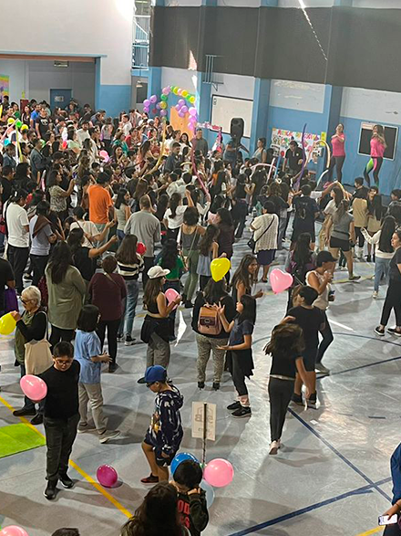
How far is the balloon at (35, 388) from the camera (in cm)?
557.4
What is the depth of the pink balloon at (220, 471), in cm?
504.3
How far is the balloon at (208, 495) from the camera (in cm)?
513.3
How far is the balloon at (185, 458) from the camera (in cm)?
451.2
